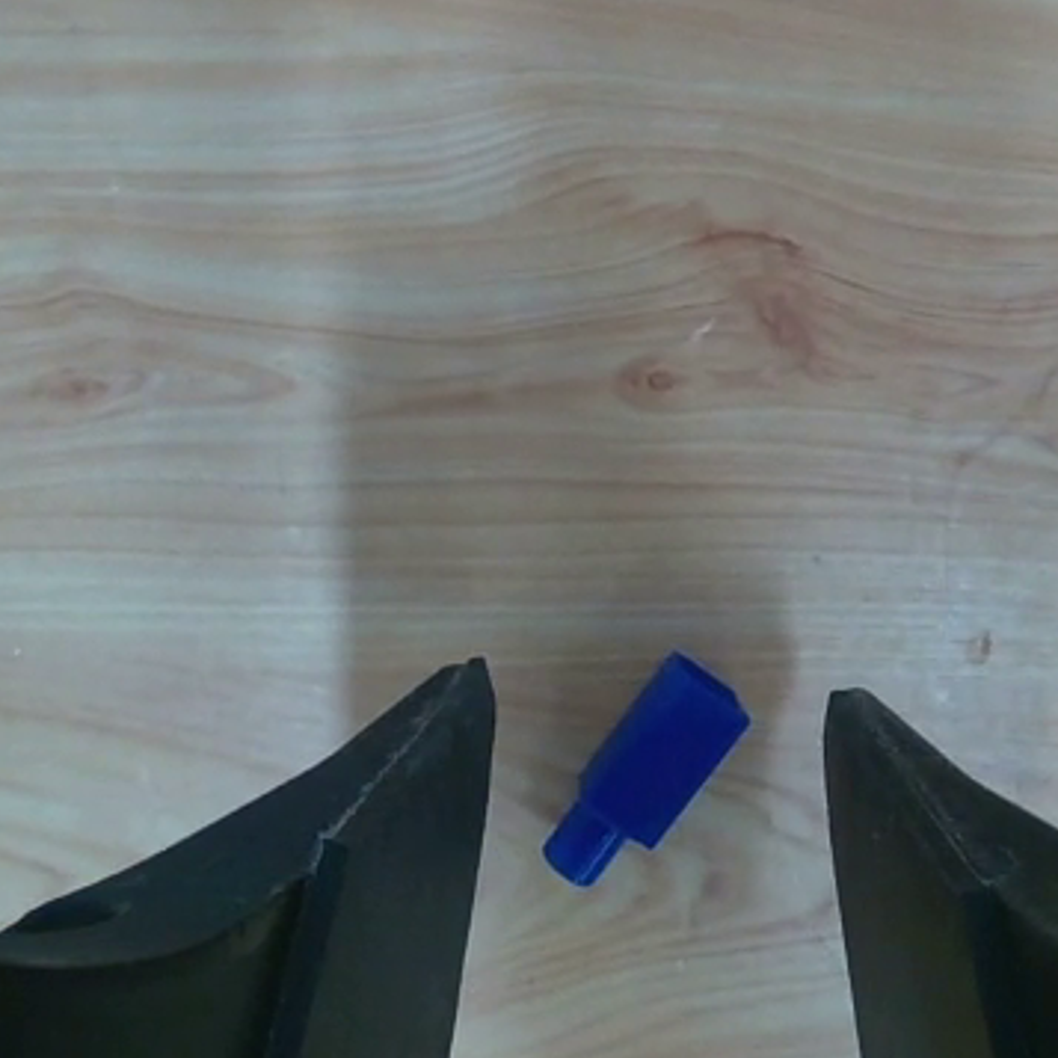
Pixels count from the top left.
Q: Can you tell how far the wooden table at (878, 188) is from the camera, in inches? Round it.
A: Relative to the camera, the wooden table at (878, 188) sits at a depth of 6 in.
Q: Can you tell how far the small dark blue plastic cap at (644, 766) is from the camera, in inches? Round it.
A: Relative to the camera, the small dark blue plastic cap at (644, 766) sits at a depth of 6 in.
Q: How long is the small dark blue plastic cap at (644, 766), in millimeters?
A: The true length of the small dark blue plastic cap at (644, 766), not its pixel size, is 35 mm.
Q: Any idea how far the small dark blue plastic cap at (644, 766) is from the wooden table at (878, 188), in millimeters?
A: A string stretched from the small dark blue plastic cap at (644, 766) to the wooden table at (878, 188) would measure 84 mm.
